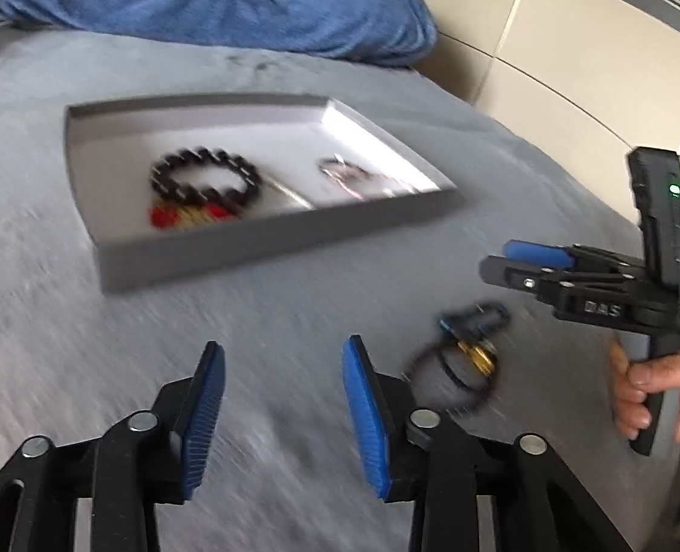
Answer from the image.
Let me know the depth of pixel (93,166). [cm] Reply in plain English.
Pixel (93,166) has a depth from the camera of 22.9 cm.
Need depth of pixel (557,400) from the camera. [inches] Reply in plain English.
In camera coordinates, pixel (557,400) has a depth of 8.4 in.
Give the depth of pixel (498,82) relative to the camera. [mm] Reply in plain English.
The distance from the camera to pixel (498,82) is 1364 mm.
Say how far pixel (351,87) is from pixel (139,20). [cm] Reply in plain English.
The distance from pixel (351,87) to pixel (139,20) is 53.3 cm.
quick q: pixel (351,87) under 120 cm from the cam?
Yes
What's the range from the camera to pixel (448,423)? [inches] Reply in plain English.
The range from the camera to pixel (448,423) is 3.1 in.
